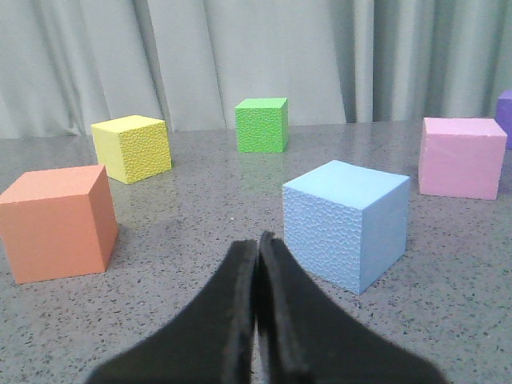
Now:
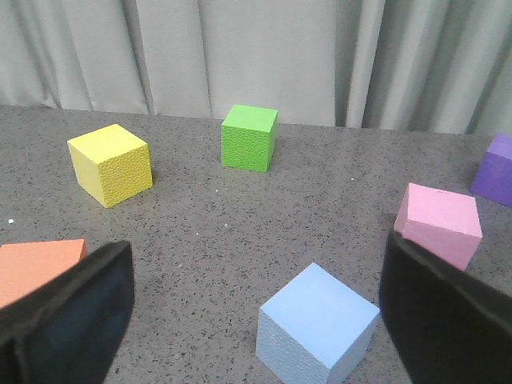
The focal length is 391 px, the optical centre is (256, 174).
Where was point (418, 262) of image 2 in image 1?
on the gripper
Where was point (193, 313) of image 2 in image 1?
[217, 239]
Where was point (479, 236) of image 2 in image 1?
[504, 136]
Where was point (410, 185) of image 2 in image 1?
[426, 120]
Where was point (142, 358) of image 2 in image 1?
[165, 270]
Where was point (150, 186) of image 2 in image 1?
[170, 168]
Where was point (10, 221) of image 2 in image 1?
hidden
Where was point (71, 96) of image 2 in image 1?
[95, 122]
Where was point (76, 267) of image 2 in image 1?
on the gripper
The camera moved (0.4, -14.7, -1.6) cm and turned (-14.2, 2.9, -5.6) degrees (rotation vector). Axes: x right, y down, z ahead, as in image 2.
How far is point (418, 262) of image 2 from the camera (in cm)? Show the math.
Same point in image 1: it moves with the camera, so can't triangulate
Depth by eye ≈ 8.8 cm
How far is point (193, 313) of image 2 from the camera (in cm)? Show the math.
Same point in image 1: (217, 239)
Lens distortion: small
Without the rotation = (217, 239) rotated by (14.2, -2.9, 5.6) degrees = (196, 137)
Parallax in y = 137 - 313 = -176 px
Pixels from centre = 137 - 174 = -37 px
Depth = (focal length * move down - pixels from centre * move ahead) / parallax = (391 * (-14.7) - (-37) * (-1.6)) / (-176) = (-5747.7 - 59.2) / (-176) = -5806.9 / (-176) = 33.0 cm
